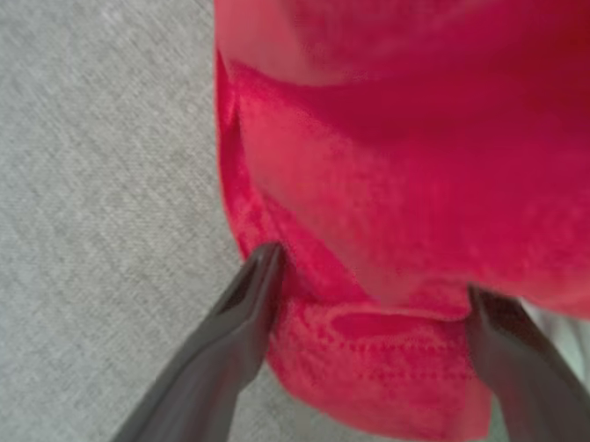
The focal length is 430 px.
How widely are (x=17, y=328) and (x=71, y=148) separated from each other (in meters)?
0.05

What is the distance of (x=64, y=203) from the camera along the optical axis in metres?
0.12

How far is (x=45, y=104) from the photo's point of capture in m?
0.11

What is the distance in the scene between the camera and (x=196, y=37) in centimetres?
10.1

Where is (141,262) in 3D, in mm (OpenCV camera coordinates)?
(-37, 10, 111)

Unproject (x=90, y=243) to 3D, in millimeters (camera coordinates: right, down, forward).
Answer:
(-50, 6, 114)

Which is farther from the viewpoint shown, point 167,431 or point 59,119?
point 59,119

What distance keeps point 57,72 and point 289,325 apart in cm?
8.3

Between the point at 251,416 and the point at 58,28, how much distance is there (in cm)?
10.5

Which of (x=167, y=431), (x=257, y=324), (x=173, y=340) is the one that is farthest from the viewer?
(x=173, y=340)

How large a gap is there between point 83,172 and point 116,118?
1.6 centimetres

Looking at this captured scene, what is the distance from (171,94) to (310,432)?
0.284 ft

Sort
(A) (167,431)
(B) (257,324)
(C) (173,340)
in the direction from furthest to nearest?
(C) (173,340) → (B) (257,324) → (A) (167,431)

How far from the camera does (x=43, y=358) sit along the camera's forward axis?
124 millimetres

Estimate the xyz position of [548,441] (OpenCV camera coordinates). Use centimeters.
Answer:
(3.7, 3.3, 5.9)

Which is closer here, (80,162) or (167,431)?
(167,431)

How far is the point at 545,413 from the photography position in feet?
0.20

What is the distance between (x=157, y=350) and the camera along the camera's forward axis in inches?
4.43

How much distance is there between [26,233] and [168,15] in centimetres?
6.6

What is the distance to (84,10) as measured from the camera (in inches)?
4.23

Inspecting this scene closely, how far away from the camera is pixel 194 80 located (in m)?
0.10

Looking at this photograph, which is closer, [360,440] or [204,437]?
[204,437]

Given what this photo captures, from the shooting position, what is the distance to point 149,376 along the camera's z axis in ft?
0.38
